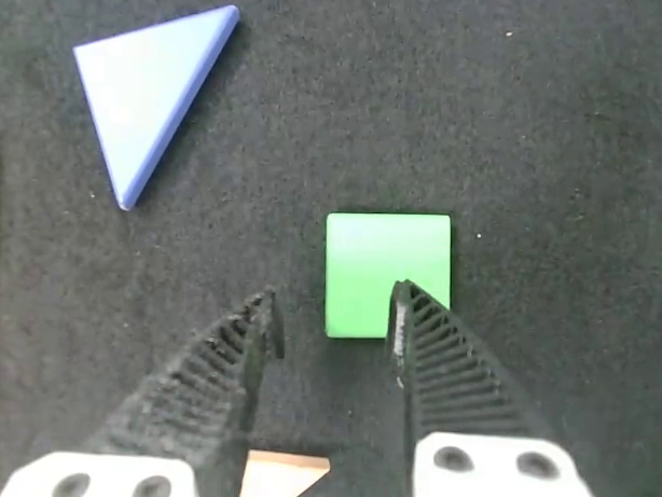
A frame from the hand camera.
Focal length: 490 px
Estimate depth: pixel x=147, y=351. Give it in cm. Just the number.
14.5

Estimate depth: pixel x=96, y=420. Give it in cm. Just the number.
14.5

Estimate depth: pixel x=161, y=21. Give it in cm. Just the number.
14.8

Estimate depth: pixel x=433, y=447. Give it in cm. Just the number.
7.7

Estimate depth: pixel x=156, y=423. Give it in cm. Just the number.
8.2

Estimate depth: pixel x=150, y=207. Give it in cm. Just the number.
14.6

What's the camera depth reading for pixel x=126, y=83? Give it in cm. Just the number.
13.8

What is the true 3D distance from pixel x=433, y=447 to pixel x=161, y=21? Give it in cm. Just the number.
14.0

